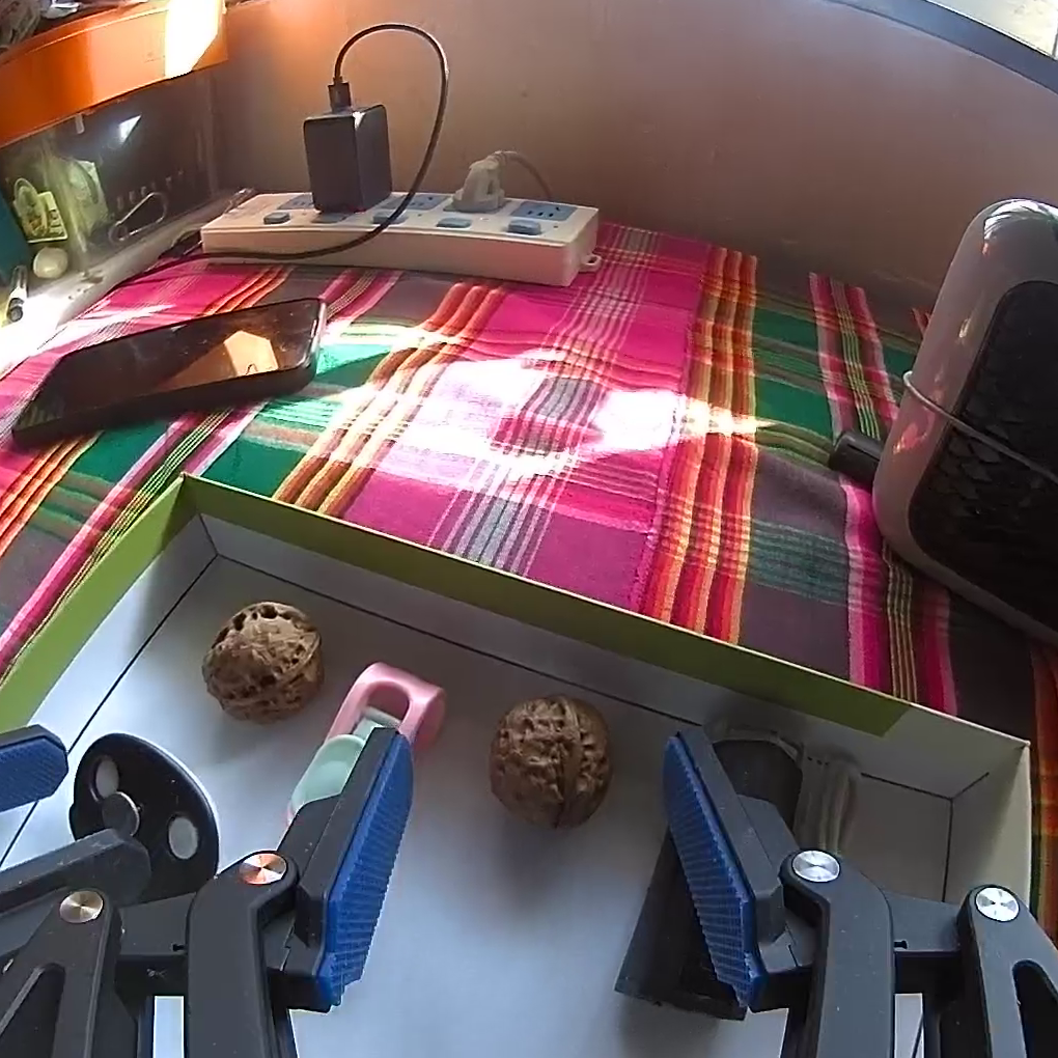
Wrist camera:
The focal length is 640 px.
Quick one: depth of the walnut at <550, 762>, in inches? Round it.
around 5 in
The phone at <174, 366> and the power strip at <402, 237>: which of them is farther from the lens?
the power strip
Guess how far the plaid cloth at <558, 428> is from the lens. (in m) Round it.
around 0.23 m
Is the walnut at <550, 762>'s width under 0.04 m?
yes
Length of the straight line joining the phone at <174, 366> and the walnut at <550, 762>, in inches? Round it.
around 10 in
